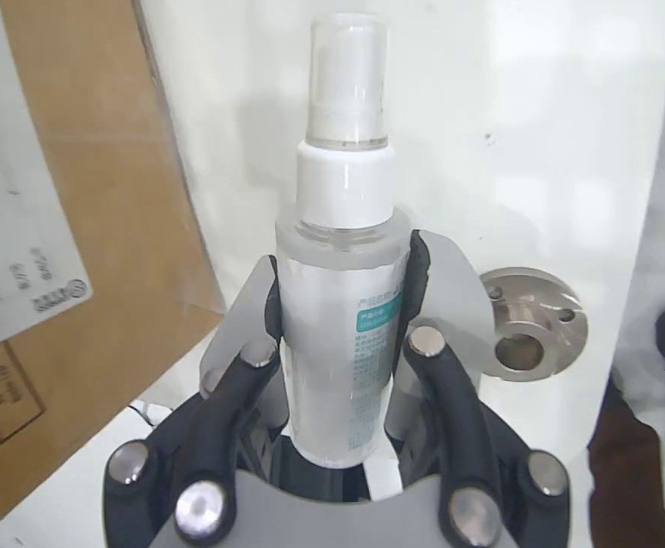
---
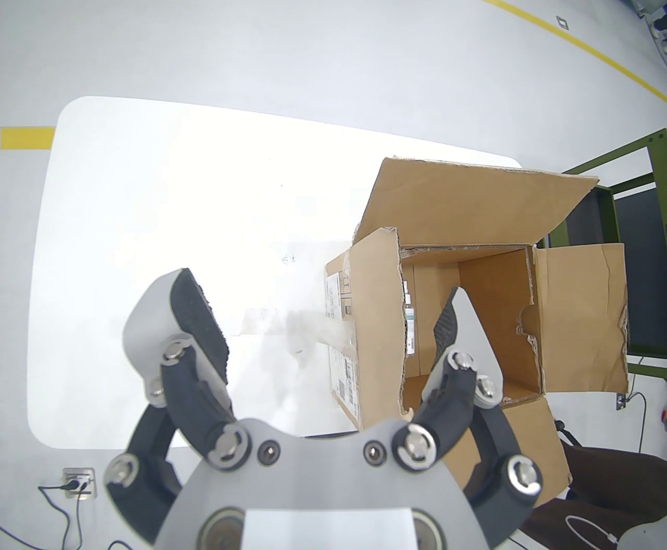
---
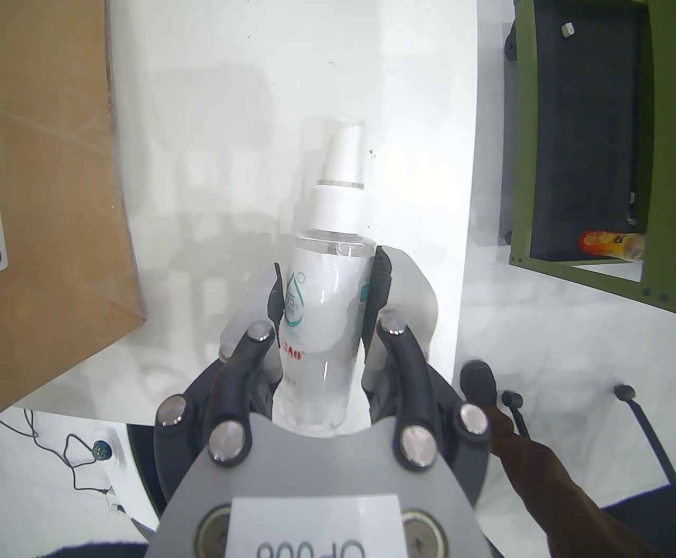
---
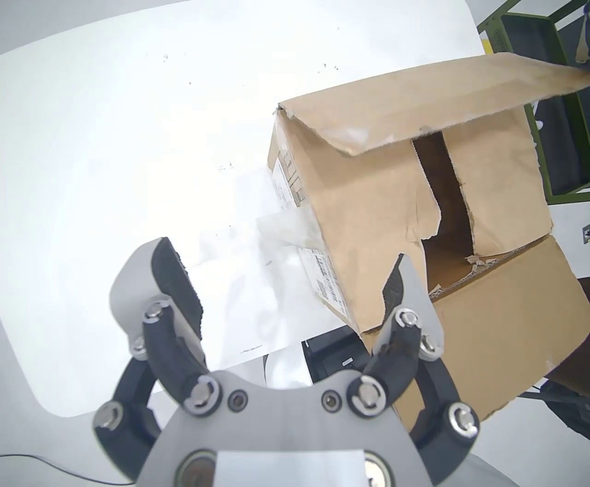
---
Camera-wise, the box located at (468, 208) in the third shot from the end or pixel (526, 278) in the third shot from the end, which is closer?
The box located at (468, 208) in the third shot from the end
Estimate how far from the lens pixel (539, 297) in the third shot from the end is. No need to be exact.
37 cm
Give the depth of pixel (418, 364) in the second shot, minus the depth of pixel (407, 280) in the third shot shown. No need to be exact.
39 cm
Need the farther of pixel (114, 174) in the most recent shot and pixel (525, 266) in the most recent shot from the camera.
Pixel (114, 174) in the most recent shot
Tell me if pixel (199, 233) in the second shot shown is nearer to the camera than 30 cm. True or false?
False
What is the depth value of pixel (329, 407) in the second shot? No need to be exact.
45 cm
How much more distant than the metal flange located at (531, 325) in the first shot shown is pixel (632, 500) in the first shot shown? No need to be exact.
44 cm
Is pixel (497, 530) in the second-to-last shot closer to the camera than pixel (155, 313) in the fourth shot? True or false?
False
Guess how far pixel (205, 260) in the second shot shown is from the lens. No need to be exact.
42 cm
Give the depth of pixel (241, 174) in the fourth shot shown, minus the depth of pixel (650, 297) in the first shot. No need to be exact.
-34 cm
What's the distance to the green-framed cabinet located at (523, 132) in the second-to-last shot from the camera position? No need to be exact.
58 cm
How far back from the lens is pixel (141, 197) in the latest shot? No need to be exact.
33 cm
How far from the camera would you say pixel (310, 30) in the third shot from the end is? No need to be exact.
117 cm
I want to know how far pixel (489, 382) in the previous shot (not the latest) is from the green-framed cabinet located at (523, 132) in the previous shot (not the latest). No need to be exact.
75 cm
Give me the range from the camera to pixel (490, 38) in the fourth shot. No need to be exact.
64 cm
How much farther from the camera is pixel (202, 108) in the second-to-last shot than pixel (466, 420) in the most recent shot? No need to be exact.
8 cm
